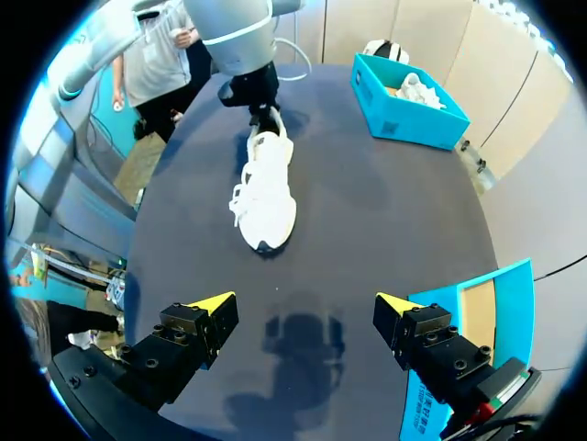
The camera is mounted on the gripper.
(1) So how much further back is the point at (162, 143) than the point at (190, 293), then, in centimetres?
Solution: Around 123.4cm.
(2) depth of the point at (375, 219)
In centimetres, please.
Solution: Around 37.5cm.
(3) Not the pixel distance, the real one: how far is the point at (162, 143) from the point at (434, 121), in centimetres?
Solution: Around 233.3cm.
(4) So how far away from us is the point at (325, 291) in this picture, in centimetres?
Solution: Around 32.1cm.
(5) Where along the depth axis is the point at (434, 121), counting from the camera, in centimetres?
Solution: Around 38.4cm.
